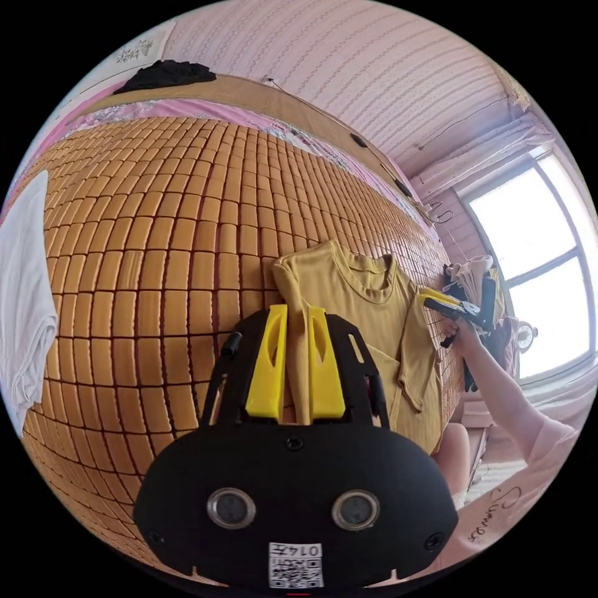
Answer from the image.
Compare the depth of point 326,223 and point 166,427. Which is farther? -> Point 326,223.
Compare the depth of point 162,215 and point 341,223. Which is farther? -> Point 341,223.
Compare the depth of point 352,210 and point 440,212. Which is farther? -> Point 440,212.
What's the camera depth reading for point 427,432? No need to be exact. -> 11 in.
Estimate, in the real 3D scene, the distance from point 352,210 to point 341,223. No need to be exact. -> 3 in.
